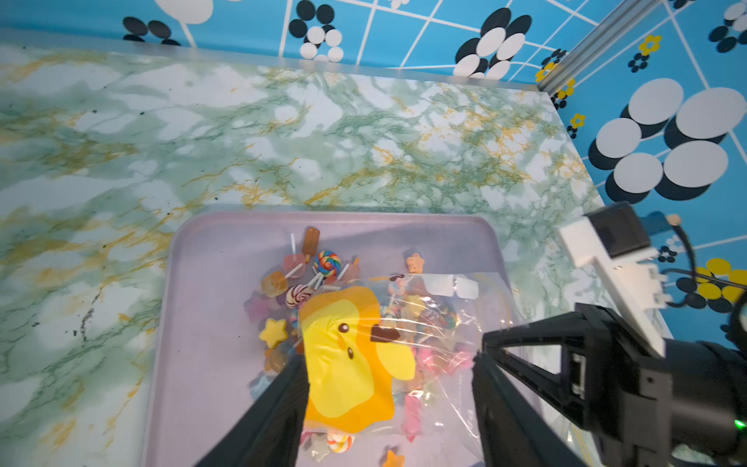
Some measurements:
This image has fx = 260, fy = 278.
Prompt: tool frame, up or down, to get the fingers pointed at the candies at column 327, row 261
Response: Down

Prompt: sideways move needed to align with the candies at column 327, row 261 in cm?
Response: Left: 6.4 centimetres

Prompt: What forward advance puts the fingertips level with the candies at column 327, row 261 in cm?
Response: Roughly 17.3 centimetres

